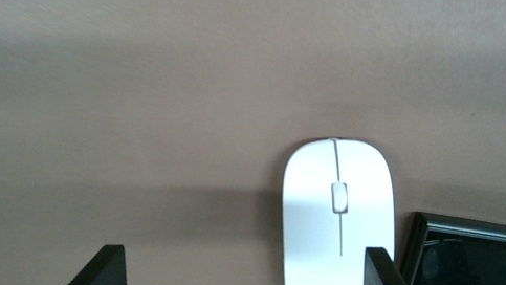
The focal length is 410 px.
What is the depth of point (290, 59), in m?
0.21
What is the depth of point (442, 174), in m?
0.22
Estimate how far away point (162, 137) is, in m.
0.21
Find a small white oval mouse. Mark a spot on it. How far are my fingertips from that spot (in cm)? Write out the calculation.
Where the fingertips would meet: pixel (245, 270), depth ≈ 16.4 cm
Small white oval mouse: pixel (336, 231), depth ≈ 20.3 cm
Ahead = object depth − fingertip depth = 20.3 − 16.4 = 3.9 cm
Right of the fingertips ≈ 4.3 cm
Down from the fingertips ≈ -0.5 cm
Straight-line distance = √(ahead² + right² + down²) = √(3.9² + 4.3² + (-0.5)²) = 5.8 cm
